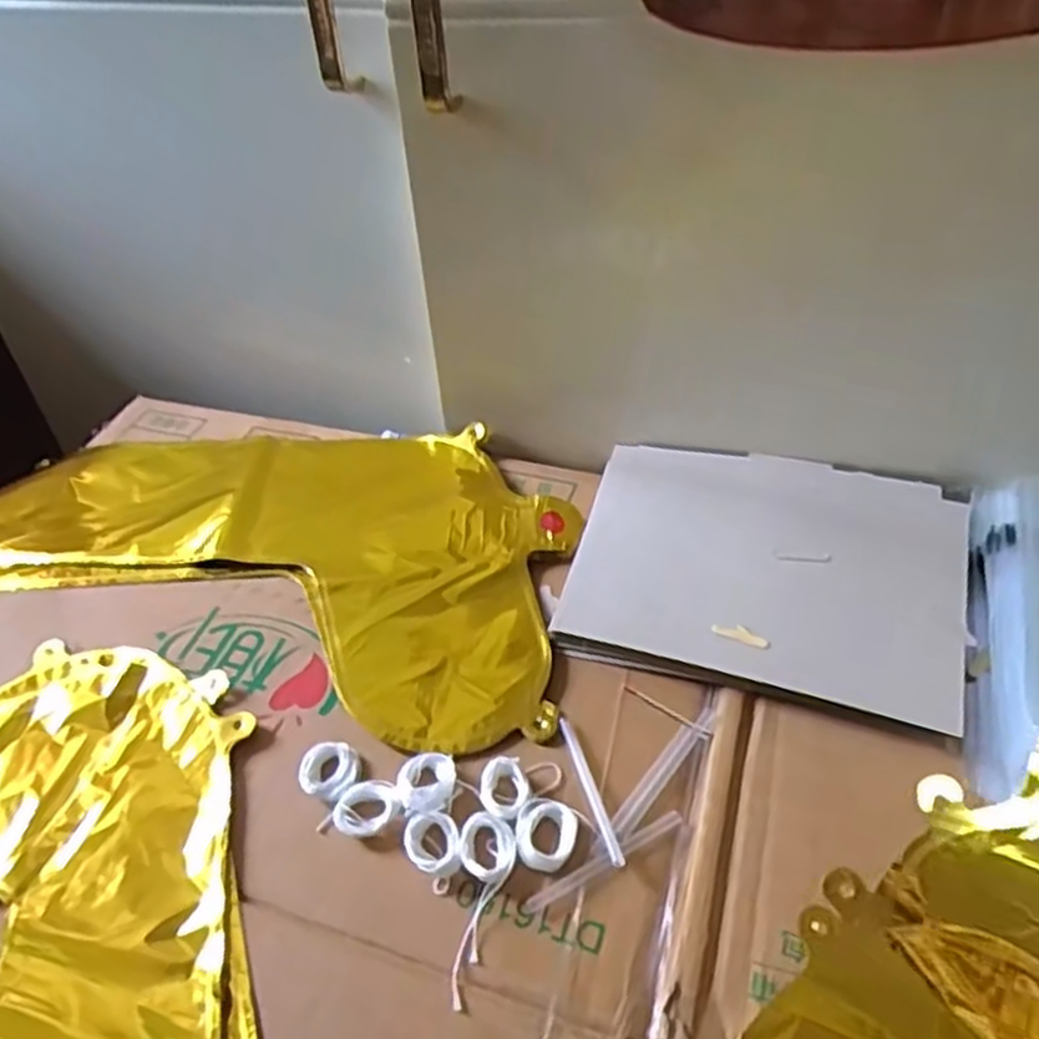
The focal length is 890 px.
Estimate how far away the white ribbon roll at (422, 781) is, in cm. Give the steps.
Opposite edges: (425, 752), (425, 812)
True size ≈ 2.8 cm
Size in the image = 812 - 752 = 60 px
Depth = focal length · true size / size in the image = 890 · 2.8 / 60 = 41.5 cm
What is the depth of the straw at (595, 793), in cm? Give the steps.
Opposite edges: (560, 716), (620, 867)
True size ≈ 7.5 cm
Size in the image = √((620 - 560)² + (867 - 716)²) = 162 px
Depth = focal length · true size / size in the image = 890 · 7.5 / 162 = 41.2 cm
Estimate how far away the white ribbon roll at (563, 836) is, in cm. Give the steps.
Opposite edges: (547, 799), (547, 873)
True size ≈ 3.3 cm
Size in the image = 873 - 799 = 74 px
Depth = focal length · true size / size in the image = 890 · 3.3 / 74 = 39.7 cm
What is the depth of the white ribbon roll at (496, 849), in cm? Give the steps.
Opposite edges: (486, 811), (486, 884)
True size ≈ 3.2 cm
Size in the image = 884 - 811 = 73 px
Depth = focal length · true size / size in the image = 890 · 3.2 / 73 = 39.0 cm
